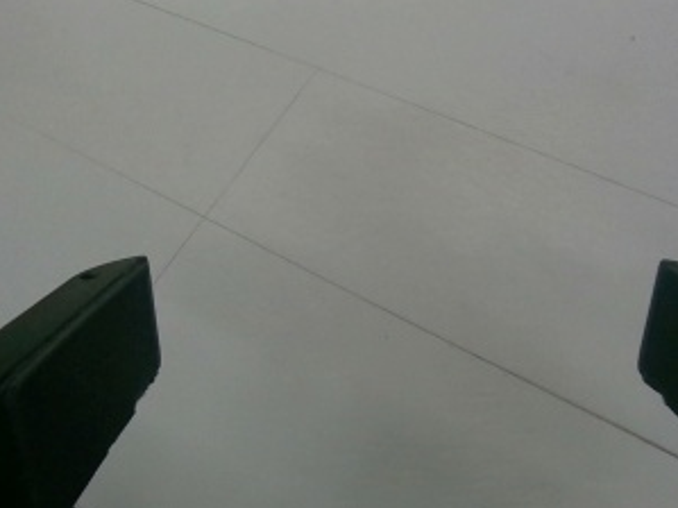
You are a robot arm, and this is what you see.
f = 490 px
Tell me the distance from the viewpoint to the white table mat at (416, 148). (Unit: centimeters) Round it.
About 21 cm.
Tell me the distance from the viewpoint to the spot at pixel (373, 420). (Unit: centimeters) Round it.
About 17 cm.
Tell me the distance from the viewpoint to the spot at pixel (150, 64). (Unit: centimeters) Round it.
About 25 cm.
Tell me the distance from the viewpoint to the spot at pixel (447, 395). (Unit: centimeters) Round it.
About 17 cm.
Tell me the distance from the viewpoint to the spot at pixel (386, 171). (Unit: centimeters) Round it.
About 21 cm.
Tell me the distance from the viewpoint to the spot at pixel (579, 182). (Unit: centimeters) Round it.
About 20 cm.
